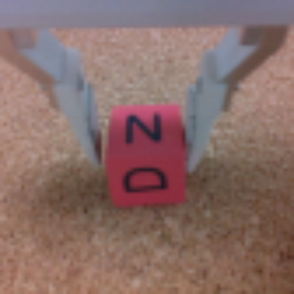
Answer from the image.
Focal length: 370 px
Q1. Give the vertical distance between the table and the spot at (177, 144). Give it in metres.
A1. Approximately 0.029 m.

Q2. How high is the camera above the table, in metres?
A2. Approximately 0.145 m.

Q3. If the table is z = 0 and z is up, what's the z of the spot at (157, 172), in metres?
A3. Approximately 0.017 m.

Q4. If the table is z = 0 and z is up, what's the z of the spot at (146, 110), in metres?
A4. Approximately 0.033 m.

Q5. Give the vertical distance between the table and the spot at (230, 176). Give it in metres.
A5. Approximately 0.000 m.

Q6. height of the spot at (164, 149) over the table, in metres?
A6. Approximately 0.028 m.

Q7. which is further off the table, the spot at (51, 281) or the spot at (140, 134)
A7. The spot at (140, 134).

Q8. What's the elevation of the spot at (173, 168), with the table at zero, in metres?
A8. Approximately 0.020 m.

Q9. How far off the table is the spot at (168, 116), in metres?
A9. Approximately 0.032 m.

